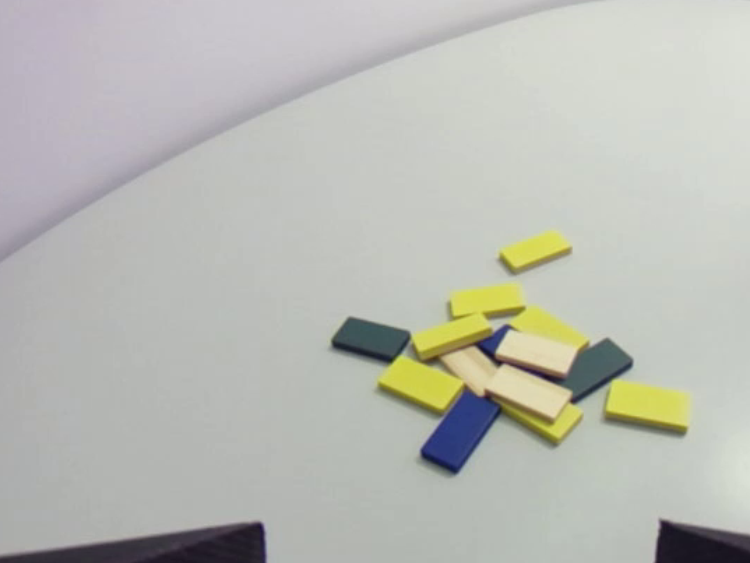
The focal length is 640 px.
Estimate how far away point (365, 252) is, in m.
0.420
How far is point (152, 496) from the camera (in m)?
0.307
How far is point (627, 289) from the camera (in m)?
0.366
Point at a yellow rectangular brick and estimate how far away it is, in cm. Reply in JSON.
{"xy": [456, 334], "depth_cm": 34.4}
